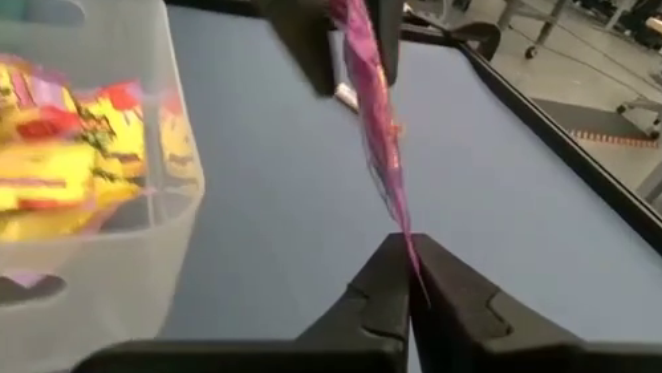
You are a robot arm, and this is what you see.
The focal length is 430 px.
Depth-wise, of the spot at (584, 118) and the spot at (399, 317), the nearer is the spot at (399, 317).
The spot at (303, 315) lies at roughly 9 in from the camera.
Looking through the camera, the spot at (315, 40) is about 5 in away.
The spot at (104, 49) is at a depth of 11 in.
